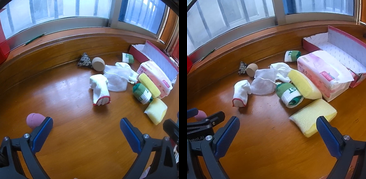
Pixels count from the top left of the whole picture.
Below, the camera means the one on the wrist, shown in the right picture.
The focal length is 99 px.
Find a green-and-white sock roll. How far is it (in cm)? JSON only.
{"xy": [290, 94], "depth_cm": 20.6}
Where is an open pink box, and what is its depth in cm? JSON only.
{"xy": [350, 52], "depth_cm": 31.7}
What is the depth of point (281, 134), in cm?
19.3
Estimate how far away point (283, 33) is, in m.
0.331
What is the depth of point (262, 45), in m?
0.335
